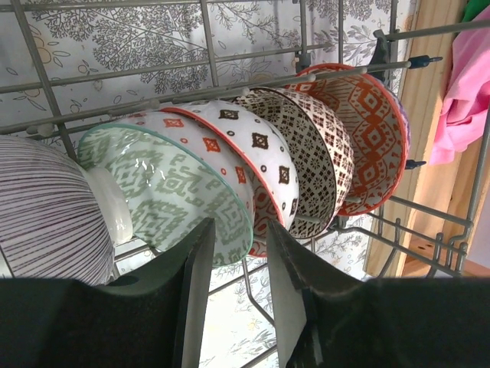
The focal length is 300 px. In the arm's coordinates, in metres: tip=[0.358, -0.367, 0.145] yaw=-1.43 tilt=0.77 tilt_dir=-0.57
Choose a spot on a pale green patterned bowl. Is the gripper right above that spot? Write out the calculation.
Pale green patterned bowl: pixel (172, 189)
Where the gripper would land: (173, 179)
Error right in the picture ≈ 0.000 m
Error up in the picture ≈ -0.009 m
Picture right, in the arm's axes = (cos(yaw), sin(yaw)) = (cos(-1.43), sin(-1.43)) = (0.140, -0.990)
Picture up, in the arm's axes = (-sin(yaw), cos(yaw)) = (0.990, 0.140)
Move = error right · picture right + error up · picture up = 0.000 · (0.140, -0.990) + (-0.009) · (0.990, 0.140) = (-0.009, -0.001) m
Goal = tip + move = (0.358, -0.367) + (-0.009, -0.001) = (0.349, -0.368) m
Length of the move = √((-0.009)² + (-0.001)²) = 0.009 m
Lined up (within 0.02 m)? 0.009 < 0.02, so yes
